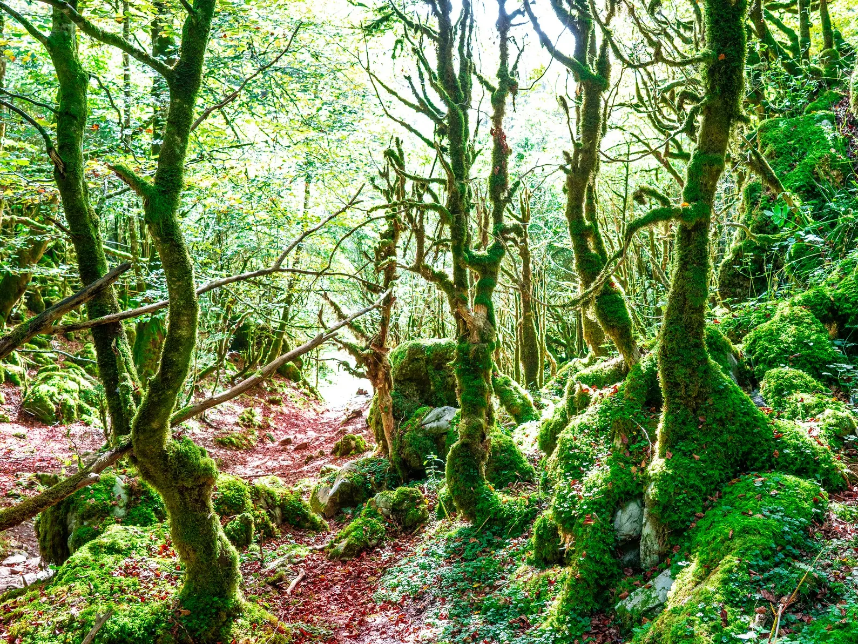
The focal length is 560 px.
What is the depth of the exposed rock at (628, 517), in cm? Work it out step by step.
Edge pixels: (628, 500), (628, 541)
True size ≈ 35.6 cm
Apparent size = 541 − 500 = 41 px
Distance from the camera = focal length × true size ÷ apparent size = 560 × 35.6 ÷ 41 = 486.2 cm
